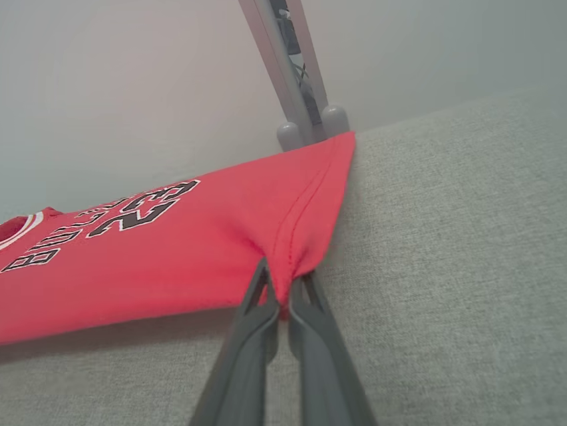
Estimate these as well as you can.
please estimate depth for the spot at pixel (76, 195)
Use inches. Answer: 25.2in
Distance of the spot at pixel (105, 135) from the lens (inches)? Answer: 21.5in
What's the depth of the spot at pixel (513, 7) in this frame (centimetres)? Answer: 39.7cm
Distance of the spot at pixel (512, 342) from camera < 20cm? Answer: yes
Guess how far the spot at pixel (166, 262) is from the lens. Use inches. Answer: 6.5in
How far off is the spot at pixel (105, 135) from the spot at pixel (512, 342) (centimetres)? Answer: 59.8cm
